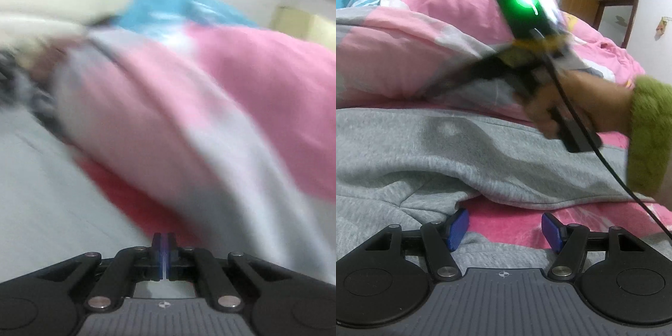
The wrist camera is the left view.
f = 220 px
Find the real distance, not the image one, between the blurred grey sweatshirt at (3, 204) and the surface at (69, 215). About 6 cm.
Tell me the distance between the camera and the surface at (267, 252). About 13 cm.
Which of the surface at (294, 75) or the surface at (69, 215) is the shorter distance from the camera? The surface at (294, 75).
